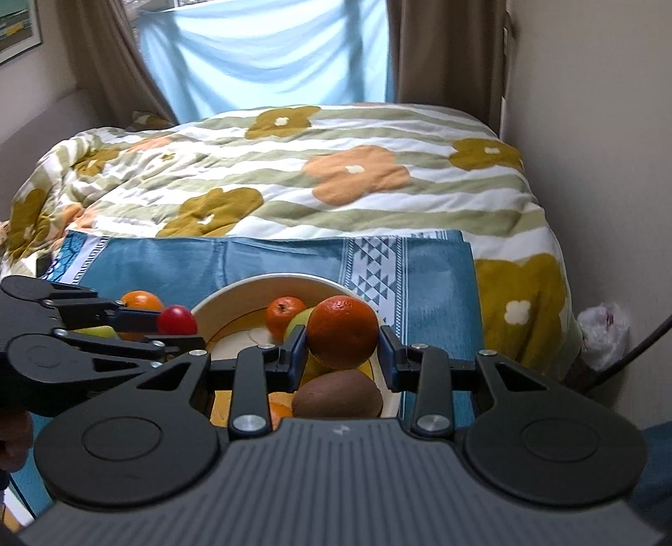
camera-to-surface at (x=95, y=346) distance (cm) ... 12.1
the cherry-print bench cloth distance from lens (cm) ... not in view
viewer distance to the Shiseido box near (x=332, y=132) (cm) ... Shiseido box not visible
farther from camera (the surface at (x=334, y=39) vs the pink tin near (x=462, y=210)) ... not in frame
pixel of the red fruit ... (x=177, y=320)
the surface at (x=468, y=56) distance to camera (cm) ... 104.9
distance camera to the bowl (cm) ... 27.5
